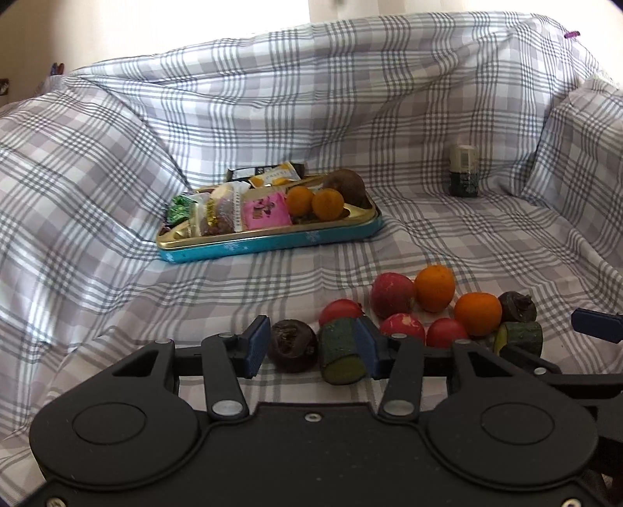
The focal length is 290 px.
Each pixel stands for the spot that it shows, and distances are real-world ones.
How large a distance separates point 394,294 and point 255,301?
0.132 metres

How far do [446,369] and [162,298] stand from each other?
0.288 m

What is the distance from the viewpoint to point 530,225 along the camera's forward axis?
0.356 m

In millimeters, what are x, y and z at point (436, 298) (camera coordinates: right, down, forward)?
(104, 37, 231)

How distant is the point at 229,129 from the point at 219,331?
0.358 meters

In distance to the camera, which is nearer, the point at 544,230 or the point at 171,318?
the point at 171,318

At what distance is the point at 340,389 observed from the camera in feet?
0.618

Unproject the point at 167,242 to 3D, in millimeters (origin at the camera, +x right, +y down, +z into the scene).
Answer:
(-189, -17, 339)

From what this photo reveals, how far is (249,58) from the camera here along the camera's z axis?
0.393 meters

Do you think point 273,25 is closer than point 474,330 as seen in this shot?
No

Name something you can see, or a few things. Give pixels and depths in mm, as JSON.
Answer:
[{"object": "blue tin tray", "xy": [273, 242], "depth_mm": 342}, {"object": "dark fruit", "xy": [291, 345], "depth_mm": 202}]

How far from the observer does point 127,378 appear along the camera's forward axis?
0.063m

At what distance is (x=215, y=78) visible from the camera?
0.423 metres

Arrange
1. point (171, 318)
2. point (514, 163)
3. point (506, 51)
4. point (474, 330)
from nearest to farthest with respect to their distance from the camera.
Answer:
point (474, 330)
point (171, 318)
point (506, 51)
point (514, 163)

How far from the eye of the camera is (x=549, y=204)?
0.387m

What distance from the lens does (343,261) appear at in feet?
1.053

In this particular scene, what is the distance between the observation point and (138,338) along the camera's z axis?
232 millimetres

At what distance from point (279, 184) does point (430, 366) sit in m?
0.405
